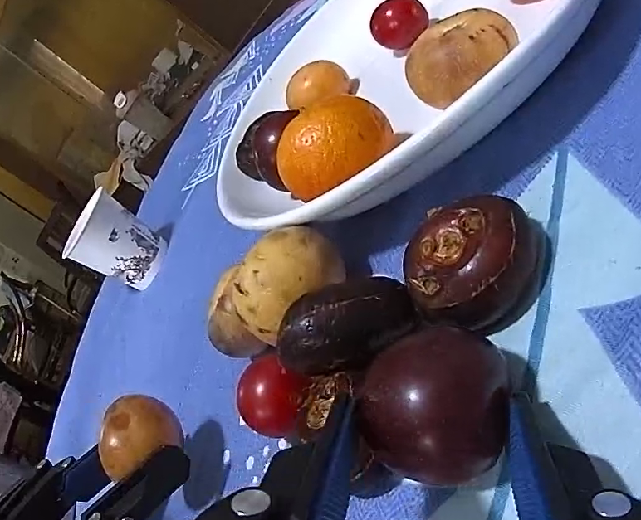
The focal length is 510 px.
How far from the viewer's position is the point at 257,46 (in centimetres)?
63.4

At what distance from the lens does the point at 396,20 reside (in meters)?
0.251

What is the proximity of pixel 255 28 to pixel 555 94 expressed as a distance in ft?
4.185

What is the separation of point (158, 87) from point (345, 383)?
1700 mm

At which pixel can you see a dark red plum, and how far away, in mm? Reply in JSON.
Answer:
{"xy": [434, 405], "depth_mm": 108}

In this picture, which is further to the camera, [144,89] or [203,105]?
[144,89]

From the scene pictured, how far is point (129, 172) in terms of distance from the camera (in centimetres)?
155.4

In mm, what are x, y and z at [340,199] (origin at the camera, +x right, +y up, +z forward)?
(7, 21, 174)

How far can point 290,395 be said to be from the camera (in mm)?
172

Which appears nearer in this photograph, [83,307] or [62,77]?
[62,77]

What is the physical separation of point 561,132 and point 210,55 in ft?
4.348

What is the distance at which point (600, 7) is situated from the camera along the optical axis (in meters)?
0.175

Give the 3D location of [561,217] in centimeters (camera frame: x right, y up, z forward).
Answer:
(7.2, 1.3, 14.2)

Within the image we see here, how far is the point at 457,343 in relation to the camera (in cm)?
11.6

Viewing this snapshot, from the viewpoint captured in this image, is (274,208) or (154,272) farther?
(154,272)

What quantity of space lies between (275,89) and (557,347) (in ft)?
0.925

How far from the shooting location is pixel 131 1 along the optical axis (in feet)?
4.058

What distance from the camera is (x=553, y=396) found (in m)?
0.116
